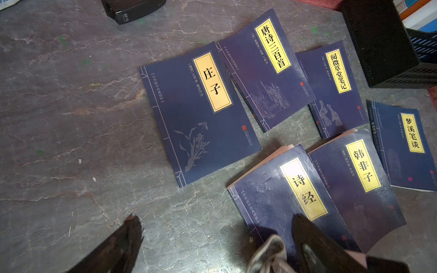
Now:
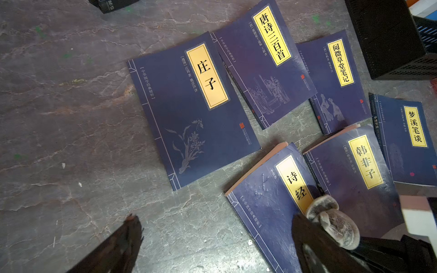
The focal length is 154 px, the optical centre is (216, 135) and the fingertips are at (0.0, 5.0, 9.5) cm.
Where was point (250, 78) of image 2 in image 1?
[252, 84]
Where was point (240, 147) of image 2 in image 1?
[242, 148]
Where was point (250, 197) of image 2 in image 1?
[251, 193]
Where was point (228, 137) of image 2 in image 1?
[231, 139]
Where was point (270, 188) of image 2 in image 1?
[273, 187]
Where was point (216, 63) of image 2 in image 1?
[221, 70]
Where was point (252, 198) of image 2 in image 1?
[253, 195]
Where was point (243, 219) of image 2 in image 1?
[243, 214]
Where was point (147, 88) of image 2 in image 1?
[157, 92]
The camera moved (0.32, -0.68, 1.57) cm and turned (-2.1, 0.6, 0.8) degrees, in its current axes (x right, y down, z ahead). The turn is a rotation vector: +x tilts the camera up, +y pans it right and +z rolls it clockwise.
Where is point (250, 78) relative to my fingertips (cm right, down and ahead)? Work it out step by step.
In image 1: (252, 84)
Lens distortion: small
Without the rotation = (252, 84) rotated by (2.1, -0.6, -0.8) degrees = (250, 77)
Shift in y = 77 - 78 = -1 px, too small to triangulate
Estimated depth ≈ 27.4 cm
Right of the camera ≈ 6.0 cm
Down from the camera ≈ -9.5 cm
Offset = (right, down, depth) - fingertips = (6.0, -9.5, 27.4) - (0.0, 5.0, 9.5) = (6.0, -14.5, 17.9) cm
If I closed now, would that point be between the fingertips? no
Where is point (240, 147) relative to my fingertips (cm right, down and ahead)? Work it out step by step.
In image 1: (242, 148)
Lens distortion: small
Without the rotation = (242, 148) rotated by (2.1, -0.6, -0.8) degrees = (240, 142)
Shift in y = 142 - 147 = -5 px, too small to triangulate
Estimated depth ≈ 22.2 cm
Right of the camera = (x - centre x) * depth / focal length = (240 - 216) * 22.2 / 154 = 3.5 cm
Down from the camera = (y - centre y) * depth / focal length = (147 - 135) * 22.2 / 154 = 1.7 cm
Offset = (right, down, depth) - fingertips = (3.5, 1.7, 22.2) - (0.0, 5.0, 9.5) = (3.5, -3.3, 12.7) cm
If I closed now, would that point be between the fingertips? no
